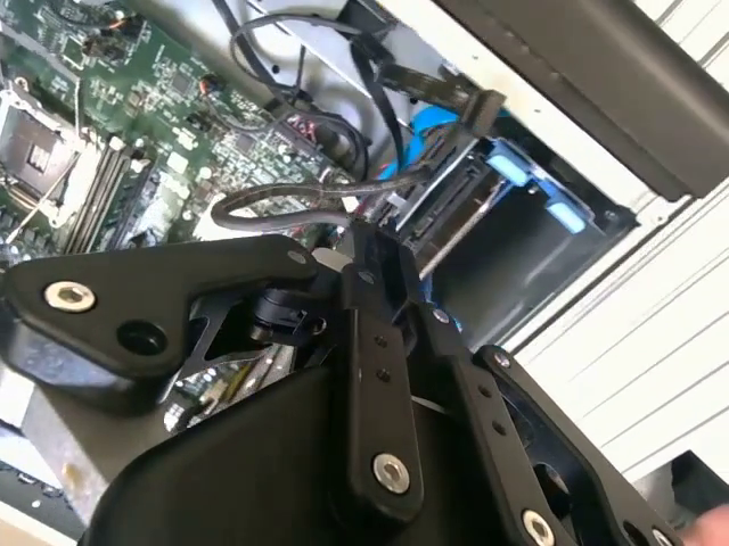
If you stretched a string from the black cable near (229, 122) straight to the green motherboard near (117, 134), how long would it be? about 91 mm
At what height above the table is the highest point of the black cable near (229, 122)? about 19 mm
